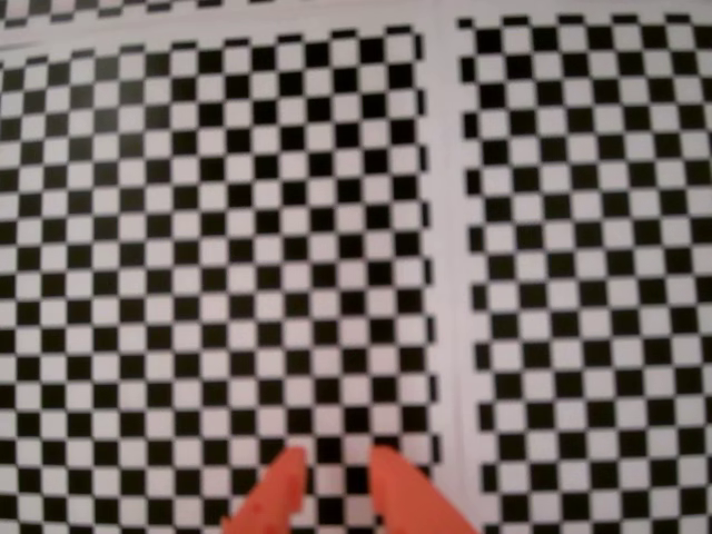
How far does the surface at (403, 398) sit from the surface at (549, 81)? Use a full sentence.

Taking depth into account, the surface at (549, 81) and the surface at (403, 398) are 89 mm apart.

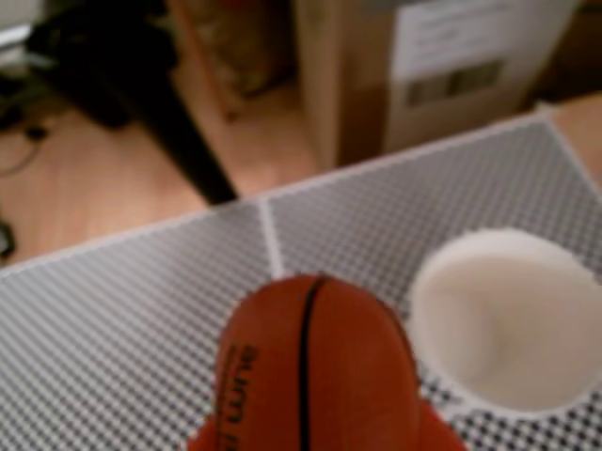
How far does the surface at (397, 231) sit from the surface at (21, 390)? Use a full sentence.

Taking depth into account, the surface at (21, 390) and the surface at (397, 231) are 343 mm apart.

